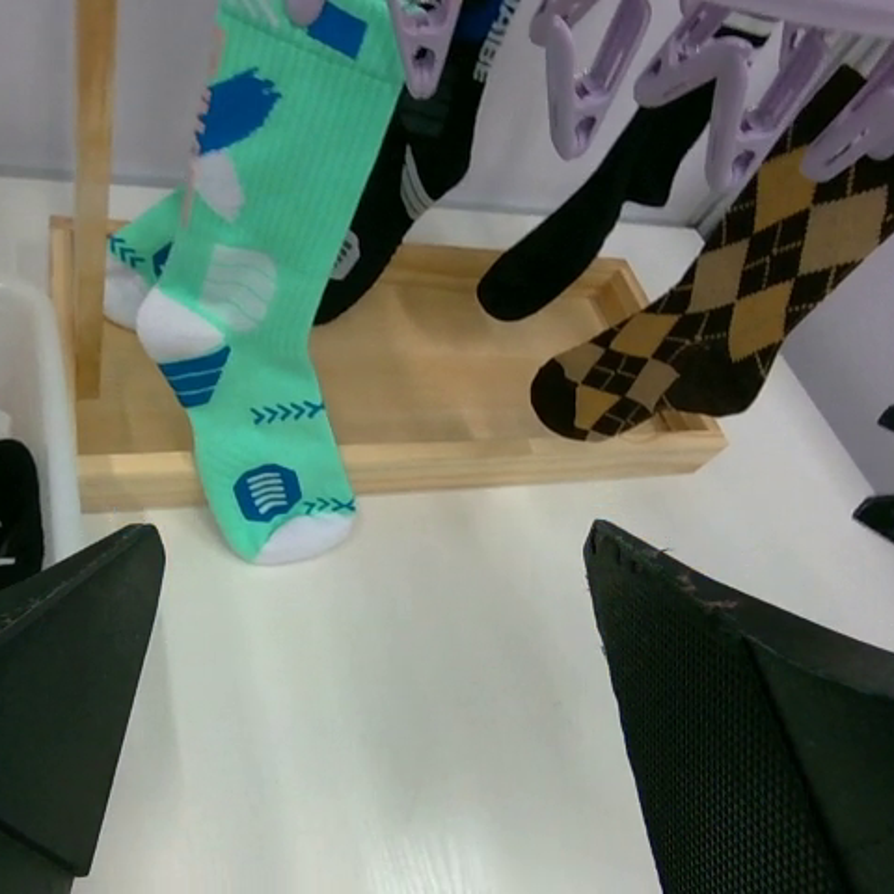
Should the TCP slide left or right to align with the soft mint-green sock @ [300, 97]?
left
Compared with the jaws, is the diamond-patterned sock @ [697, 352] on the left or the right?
right
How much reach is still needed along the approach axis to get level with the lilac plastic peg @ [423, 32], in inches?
about 8.0 in
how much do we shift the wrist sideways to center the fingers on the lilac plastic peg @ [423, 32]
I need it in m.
right: 0.020 m
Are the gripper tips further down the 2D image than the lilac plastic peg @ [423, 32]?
yes
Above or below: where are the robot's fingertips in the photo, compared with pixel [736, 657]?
above
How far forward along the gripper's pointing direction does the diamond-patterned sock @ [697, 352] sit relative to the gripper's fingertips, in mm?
about 240 mm
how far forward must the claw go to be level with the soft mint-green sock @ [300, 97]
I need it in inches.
about 9.6 in
